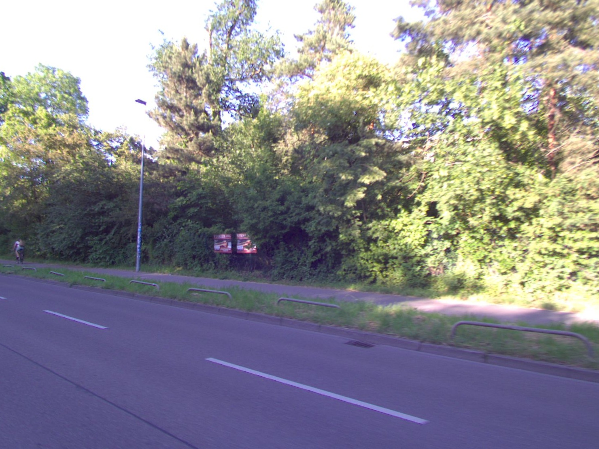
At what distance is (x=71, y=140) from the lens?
1167 inches

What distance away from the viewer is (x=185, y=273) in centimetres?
1832

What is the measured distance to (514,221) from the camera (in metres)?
11.1

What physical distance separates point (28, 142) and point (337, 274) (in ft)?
89.2

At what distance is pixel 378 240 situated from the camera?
13726 millimetres

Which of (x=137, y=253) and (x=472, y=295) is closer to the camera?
(x=472, y=295)

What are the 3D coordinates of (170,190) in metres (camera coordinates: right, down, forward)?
(-6.81, -1.74, 20.83)

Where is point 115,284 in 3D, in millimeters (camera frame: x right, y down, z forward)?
(-6500, 2054, 13804)

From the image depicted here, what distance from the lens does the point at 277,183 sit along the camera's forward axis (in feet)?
60.2

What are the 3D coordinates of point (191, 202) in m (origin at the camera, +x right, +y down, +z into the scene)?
(-5.39, -1.05, 19.76)

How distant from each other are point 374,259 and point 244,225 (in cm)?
730

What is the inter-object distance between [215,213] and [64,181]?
11.1m

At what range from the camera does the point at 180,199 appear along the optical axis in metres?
22.3

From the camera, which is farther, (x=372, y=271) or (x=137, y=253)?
(x=137, y=253)

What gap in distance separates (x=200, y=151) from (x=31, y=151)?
50.3ft

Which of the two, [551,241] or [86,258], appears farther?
[86,258]

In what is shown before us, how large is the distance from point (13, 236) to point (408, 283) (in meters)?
32.5

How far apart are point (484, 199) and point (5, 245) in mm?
40462

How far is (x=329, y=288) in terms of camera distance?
13551 mm

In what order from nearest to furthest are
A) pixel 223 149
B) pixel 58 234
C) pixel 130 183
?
pixel 130 183, pixel 58 234, pixel 223 149

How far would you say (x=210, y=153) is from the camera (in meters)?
21.8

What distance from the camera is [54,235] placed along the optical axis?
25421mm

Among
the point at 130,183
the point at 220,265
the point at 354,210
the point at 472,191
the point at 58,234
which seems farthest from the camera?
the point at 58,234
